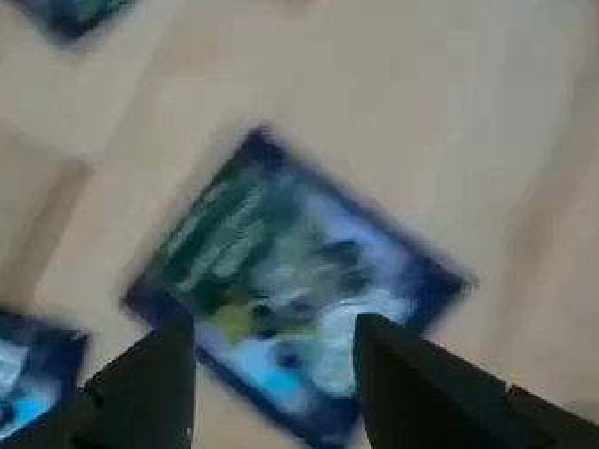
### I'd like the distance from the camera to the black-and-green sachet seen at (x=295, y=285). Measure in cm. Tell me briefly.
The depth is 16.3 centimeters.

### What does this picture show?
A blurry view past two black gripper fingers of a dark-edged, multicoloured flat item on a beige surface, with parts of similar items at the left edges.

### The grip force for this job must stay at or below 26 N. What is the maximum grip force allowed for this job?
26 N

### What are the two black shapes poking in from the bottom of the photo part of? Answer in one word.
Gripper

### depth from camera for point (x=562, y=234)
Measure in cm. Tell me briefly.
Roughly 17.2 centimeters from the viewpoint.

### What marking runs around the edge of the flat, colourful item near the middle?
A dark blue border

